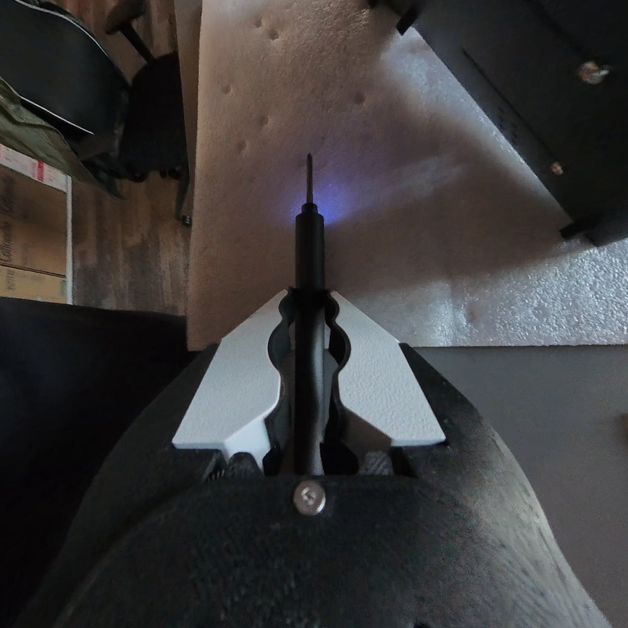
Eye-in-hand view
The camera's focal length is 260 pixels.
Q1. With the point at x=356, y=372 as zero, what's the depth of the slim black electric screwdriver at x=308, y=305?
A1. The gap is 5.8cm.

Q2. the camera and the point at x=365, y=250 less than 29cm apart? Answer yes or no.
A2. Yes

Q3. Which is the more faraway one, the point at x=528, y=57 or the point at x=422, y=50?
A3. It would be the point at x=422, y=50.

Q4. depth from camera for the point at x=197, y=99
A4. Roughly 22.5cm.

